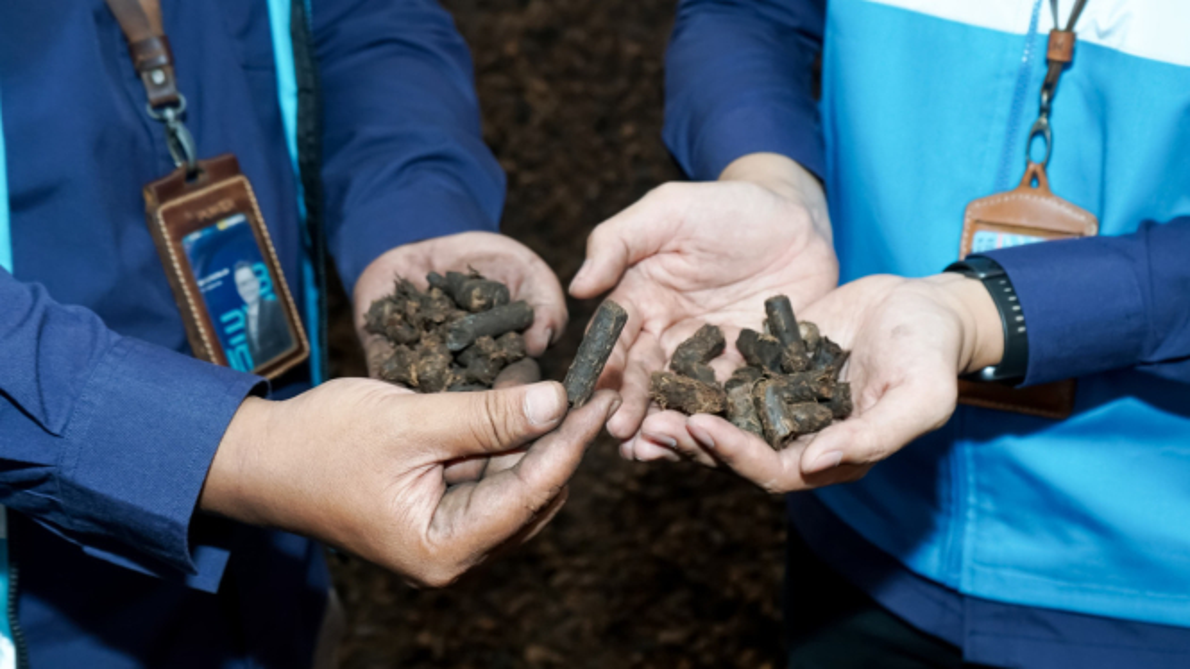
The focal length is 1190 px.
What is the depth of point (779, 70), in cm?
71.2
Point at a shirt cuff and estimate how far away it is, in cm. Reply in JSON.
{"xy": [149, 458], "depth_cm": 47.1}
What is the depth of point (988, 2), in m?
0.56
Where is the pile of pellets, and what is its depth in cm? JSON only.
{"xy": [765, 380], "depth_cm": 59.9}
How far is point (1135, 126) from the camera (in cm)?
53.5
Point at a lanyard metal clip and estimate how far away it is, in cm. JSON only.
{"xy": [178, 135], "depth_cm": 57.3}
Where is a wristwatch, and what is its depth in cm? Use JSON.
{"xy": [1008, 319], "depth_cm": 55.0}
